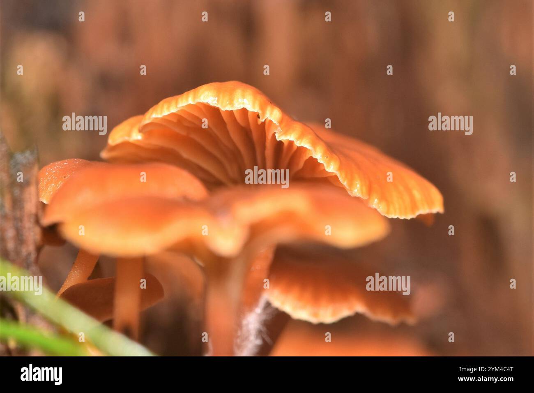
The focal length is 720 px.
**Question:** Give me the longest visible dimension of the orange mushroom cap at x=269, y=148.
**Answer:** 1.3 inches.

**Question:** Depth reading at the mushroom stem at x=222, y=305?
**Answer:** 2.5 inches.

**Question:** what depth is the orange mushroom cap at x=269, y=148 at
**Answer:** 2.9 inches.

